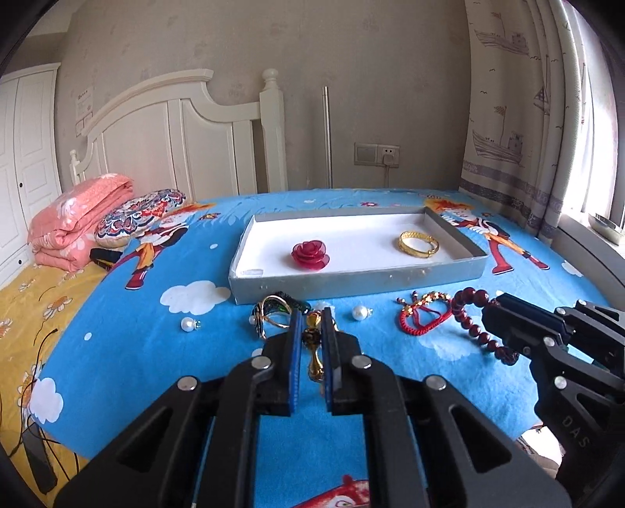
Please estimate how far the spot at pixel (x=275, y=401) lies from the grey tray at (x=351, y=283).
[1] 17.3cm [2] 76.0cm [3] 36.2cm
[1] 17.3cm
Please estimate how far the spot at pixel (x=309, y=396) lies from the spot at pixel (x=252, y=152).
[1] 90.5cm [2] 161.7cm
[1] 90.5cm
Please estimate how far the spot at pixel (x=417, y=74) lies from the patterned pillow at (x=140, y=217).
[1] 110.1cm [2] 67.5cm [3] 179.4cm
[1] 110.1cm
Please estimate how far the spot at pixel (x=332, y=181) lies from the spot at pixel (x=188, y=220).
[1] 7.5cm [2] 14.6cm [3] 28.5cm [4] 55.7cm
[4] 55.7cm
Assess if the spot at pixel (x=332, y=181) is at a larger distance from the camera than the spot at pixel (x=309, y=396).
[1] Yes [2] No
[1] Yes
Looking at this photo, is the grey tray at (x=351, y=283) or the spot at pixel (x=232, y=59) farther from where the picture was taken?
[1] the spot at pixel (x=232, y=59) [2] the grey tray at (x=351, y=283)
[1] the spot at pixel (x=232, y=59)
